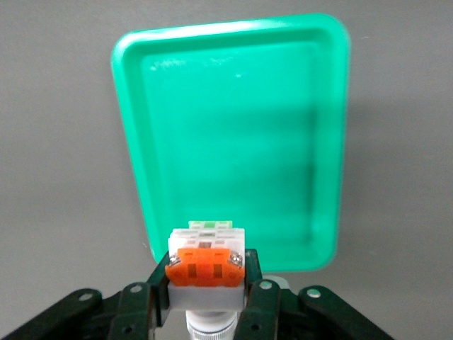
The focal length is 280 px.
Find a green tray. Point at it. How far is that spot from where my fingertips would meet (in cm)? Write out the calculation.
Where the fingertips would meet: at (211, 276), depth ≈ 16.4 cm
Green tray: at (233, 106), depth ≈ 34.5 cm
Ahead = object depth - fingertip depth = 34.5 - 16.4 = 18.1 cm
Right of the fingertips ≈ 1.7 cm
Down from the fingertips ≈ -14.6 cm
Total distance = sqrt(ahead^2 + right^2 + down^2) = sqrt(18.1^2 + 1.7^2 + (-14.6)^2) = 23.3 cm
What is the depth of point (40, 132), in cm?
37.2
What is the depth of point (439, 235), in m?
0.40
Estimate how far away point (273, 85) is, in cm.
33.4
